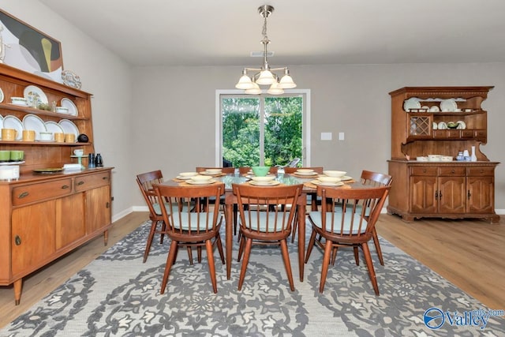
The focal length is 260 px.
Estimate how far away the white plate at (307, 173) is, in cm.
277.6
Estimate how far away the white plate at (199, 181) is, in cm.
217.4
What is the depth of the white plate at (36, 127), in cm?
240.4
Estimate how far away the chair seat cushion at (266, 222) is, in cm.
204.7
